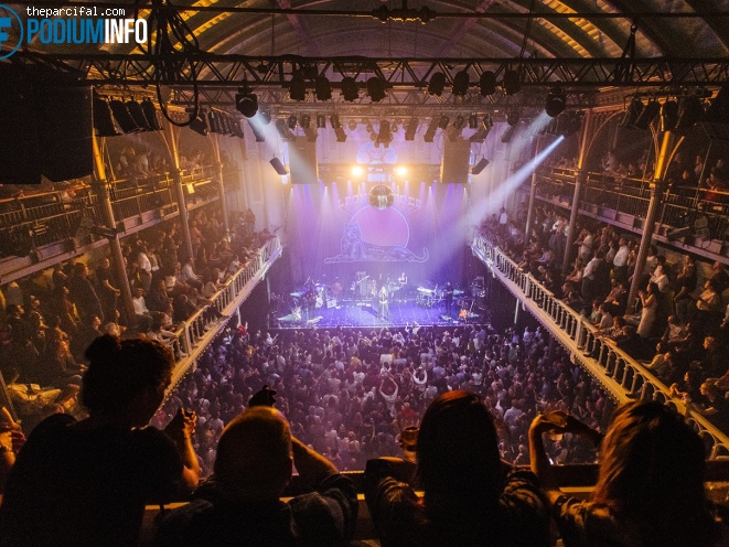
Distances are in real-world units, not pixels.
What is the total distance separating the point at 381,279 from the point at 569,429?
77.7ft

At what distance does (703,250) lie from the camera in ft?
31.5

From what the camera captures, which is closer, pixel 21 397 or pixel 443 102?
pixel 21 397

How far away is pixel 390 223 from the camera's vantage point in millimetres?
27791

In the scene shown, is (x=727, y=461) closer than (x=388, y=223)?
Yes

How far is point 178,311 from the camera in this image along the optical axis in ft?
37.3

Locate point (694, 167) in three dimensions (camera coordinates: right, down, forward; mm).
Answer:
(9765, -3147, 12116)

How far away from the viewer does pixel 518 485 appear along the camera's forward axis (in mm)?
1628

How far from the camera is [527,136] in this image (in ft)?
72.9

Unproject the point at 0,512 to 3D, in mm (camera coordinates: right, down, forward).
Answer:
(-1386, 912, 1660)

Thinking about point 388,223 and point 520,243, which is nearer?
point 520,243

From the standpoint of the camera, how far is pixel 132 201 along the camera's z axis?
13166 mm

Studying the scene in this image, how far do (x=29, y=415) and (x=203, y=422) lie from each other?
3.08 m

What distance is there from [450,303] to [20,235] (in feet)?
54.3

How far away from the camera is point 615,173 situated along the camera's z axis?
13783mm

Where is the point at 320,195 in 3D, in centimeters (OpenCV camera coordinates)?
(-275, -492, 2688)

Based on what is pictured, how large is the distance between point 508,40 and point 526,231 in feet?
27.7

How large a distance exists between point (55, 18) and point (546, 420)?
10867mm

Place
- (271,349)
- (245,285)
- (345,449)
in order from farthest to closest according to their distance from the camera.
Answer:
(245,285)
(271,349)
(345,449)

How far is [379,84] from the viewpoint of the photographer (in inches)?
329

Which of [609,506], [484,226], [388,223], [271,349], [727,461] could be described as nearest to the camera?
[609,506]

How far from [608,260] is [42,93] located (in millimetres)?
13608

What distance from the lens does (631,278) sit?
11723 millimetres
